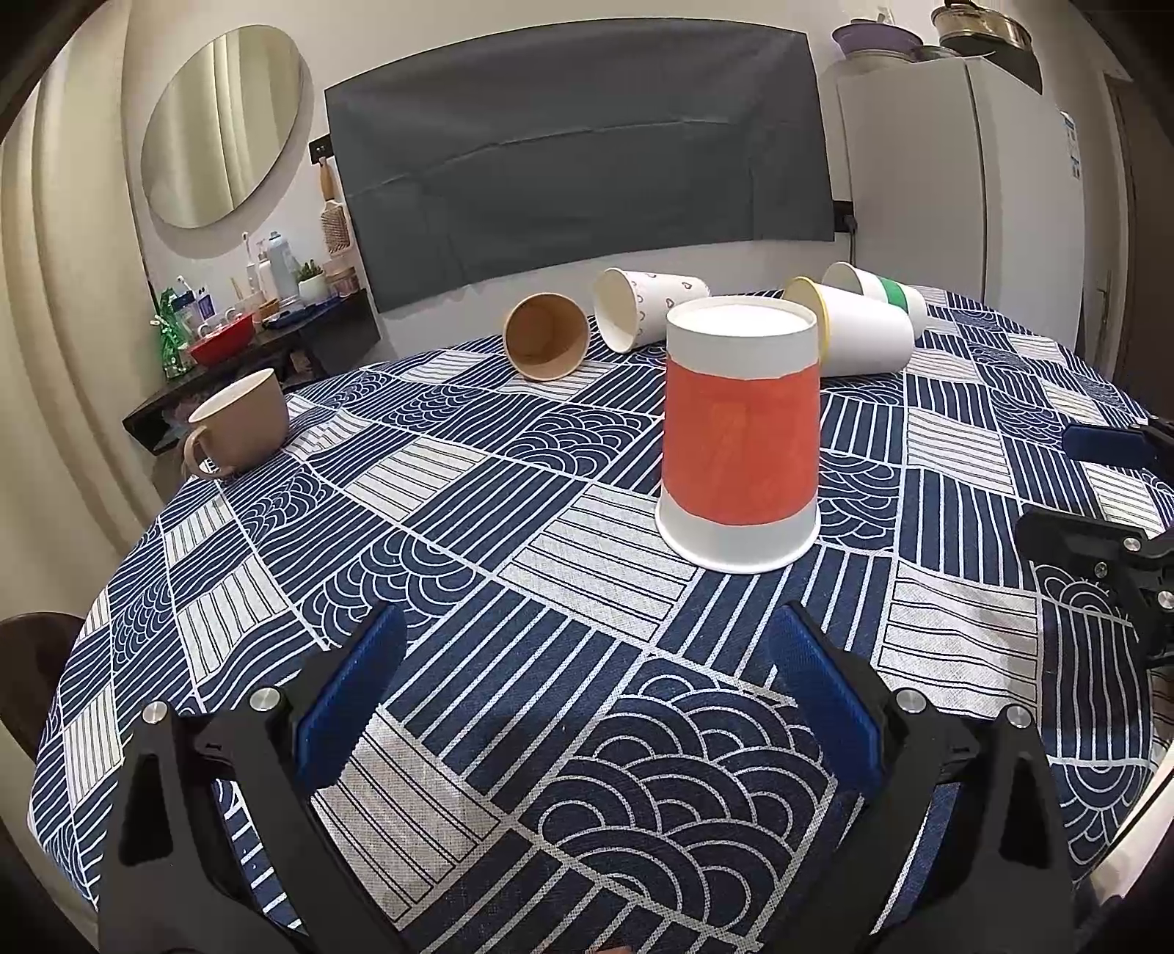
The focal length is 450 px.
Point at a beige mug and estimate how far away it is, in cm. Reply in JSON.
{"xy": [239, 423], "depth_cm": 30.1}
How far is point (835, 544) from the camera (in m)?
0.168
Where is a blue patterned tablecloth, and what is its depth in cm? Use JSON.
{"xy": [470, 588], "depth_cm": 18.3}
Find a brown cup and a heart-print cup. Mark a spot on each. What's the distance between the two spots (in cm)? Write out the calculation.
Brown cup: at (547, 346), depth ≈ 37.6 cm
Heart-print cup: at (646, 305), depth ≈ 34.5 cm
Gap in the image plane ≈ 8.6 cm
Depth gap = 37.6 - 34.5 = 3.1 cm
Total distance = √(gap in the image plane² + depth gap²) = √(8.6² + 3.1²) = 9.1 cm
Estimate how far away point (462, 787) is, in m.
0.111
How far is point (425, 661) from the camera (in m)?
0.154
